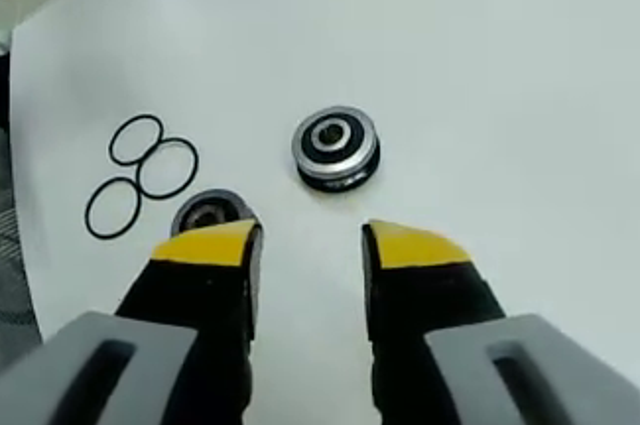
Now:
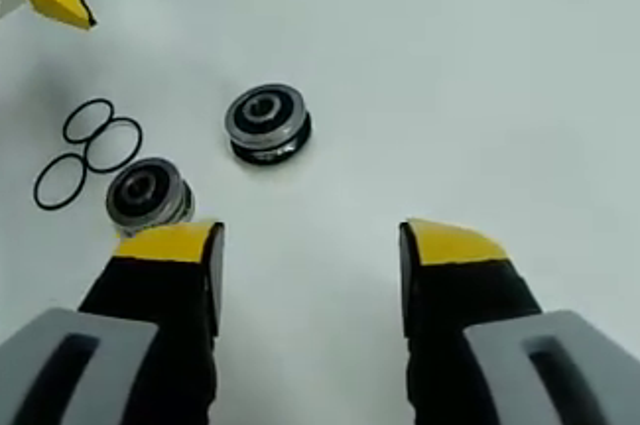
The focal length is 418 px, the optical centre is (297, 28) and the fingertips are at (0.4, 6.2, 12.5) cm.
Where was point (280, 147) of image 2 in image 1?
[351, 175]
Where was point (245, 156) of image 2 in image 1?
[313, 184]
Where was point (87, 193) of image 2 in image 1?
[145, 222]
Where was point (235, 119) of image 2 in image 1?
[302, 145]
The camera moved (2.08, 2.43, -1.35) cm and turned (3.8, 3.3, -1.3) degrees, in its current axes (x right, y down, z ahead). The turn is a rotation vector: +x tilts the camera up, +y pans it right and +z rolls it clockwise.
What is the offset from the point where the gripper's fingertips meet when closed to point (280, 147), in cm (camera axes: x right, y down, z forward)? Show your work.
Same point in image 1: (351, 175)
Lens distortion: too large to triangulate
Depth by eye ≈ 19.3 cm
Right of the camera = (x − centre x) × depth / focal length = (280 − 297) × 19.3 / 418 = -0.8 cm
Down from the camera = (y − centre y) × depth / focal length = (147 − 28) × 19.3 / 418 = 5.5 cm
Offset = (right, down, depth) − fingertips = (-0.8, 5.5, 19.3) − (0.4, 6.2, 12.5) = (-1.2, -0.7, 6.8) cm
Would the fingertips close on that exact spot? no
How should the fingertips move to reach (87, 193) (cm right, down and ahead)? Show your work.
Same point in image 1: (145, 222)
Lens distortion: large, but it has little effect on this depth
Corrected for the turn = (145, 222) rotated by (-3.8, -3.3, 1.3) degrees = (106, 258)
Disparity in y = 258 − 193 = 65 px
Pixels from centre = 258 − 28 = 230 px
Depth = (focal length × move down − pixels from centre × move ahead) / disparity = (418 × 2.43 − 230 × (-1.35)) / 65 = (1015.74 − (-310.5)) / 65 = 1326.24 / 65 = 20.4 cm
Right of the camera ≈ -12.0 cm
Down from the camera ≈ 9.5 cm
Offset = (right, down, depth) − fingertips = (-12.0, 9.5, 20.4) − (0.4, 6.2, 12.5) = (-12.4, 3.3, 7.9) cm
Would the fingertips close on that exact spot? no
